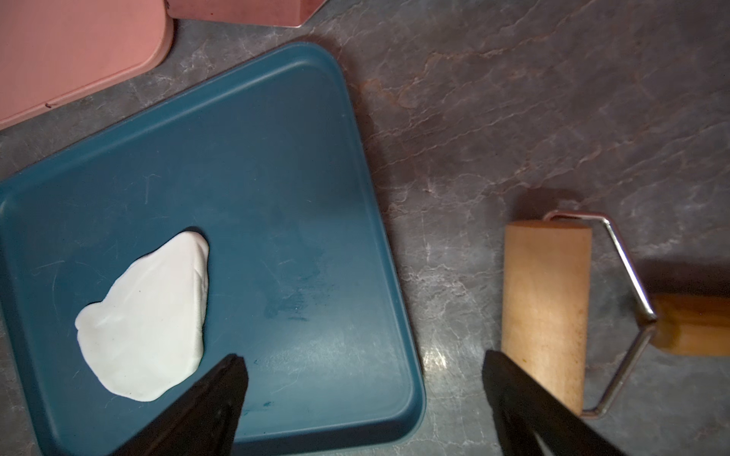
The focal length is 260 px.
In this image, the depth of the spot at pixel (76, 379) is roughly 9.6 inches.
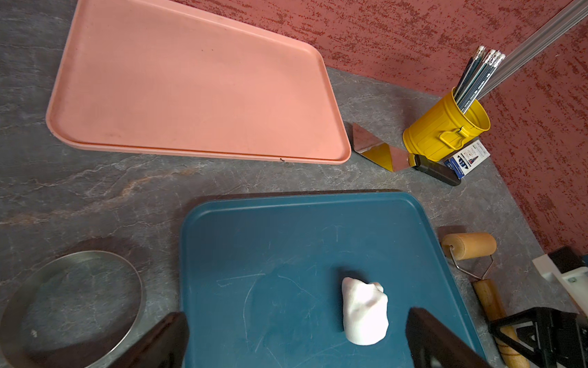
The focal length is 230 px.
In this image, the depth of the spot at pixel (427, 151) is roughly 17.9 inches.
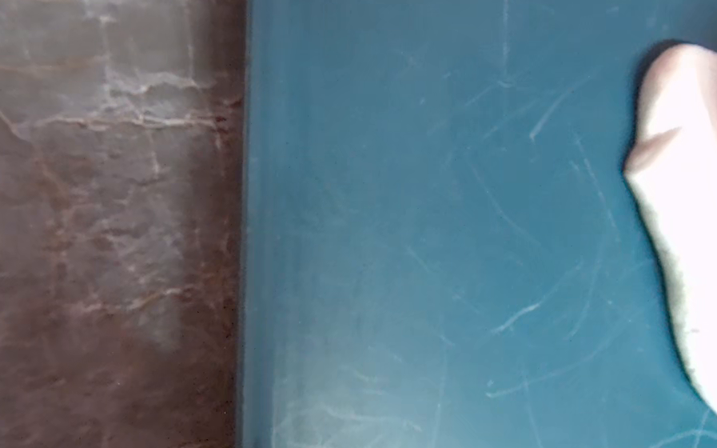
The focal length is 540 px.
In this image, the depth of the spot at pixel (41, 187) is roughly 3.2 inches.
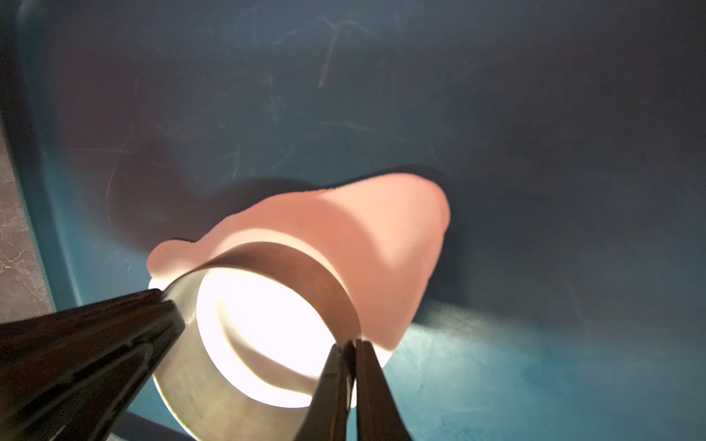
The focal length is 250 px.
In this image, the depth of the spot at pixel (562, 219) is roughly 3.4 inches.
